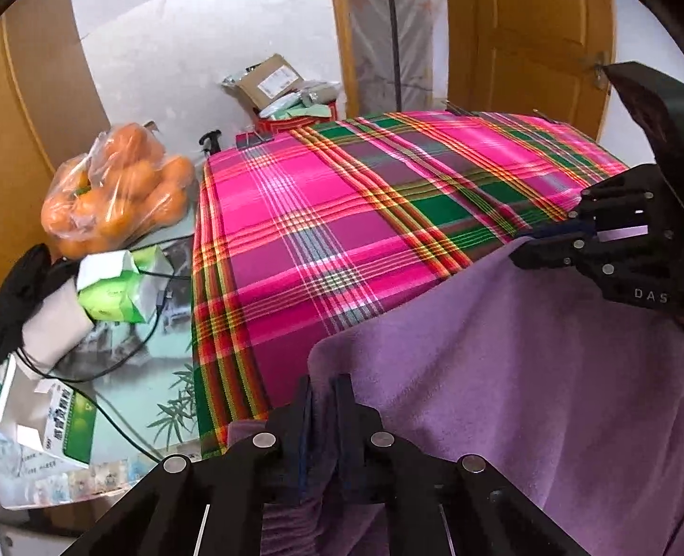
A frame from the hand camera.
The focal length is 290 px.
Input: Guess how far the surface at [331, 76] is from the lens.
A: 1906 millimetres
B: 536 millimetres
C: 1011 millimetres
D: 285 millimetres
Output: C: 1011 millimetres
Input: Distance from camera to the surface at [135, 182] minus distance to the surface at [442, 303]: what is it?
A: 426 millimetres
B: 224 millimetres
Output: B: 224 millimetres
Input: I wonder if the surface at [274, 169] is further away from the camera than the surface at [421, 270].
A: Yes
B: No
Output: A: Yes
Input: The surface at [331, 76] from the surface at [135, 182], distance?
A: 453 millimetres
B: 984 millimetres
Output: B: 984 millimetres
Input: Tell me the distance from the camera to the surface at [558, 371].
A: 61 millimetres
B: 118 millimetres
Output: B: 118 millimetres
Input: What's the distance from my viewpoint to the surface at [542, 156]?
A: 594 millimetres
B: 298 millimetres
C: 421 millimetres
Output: B: 298 millimetres
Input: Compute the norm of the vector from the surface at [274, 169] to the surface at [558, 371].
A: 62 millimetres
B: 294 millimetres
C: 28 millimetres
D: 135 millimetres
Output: B: 294 millimetres
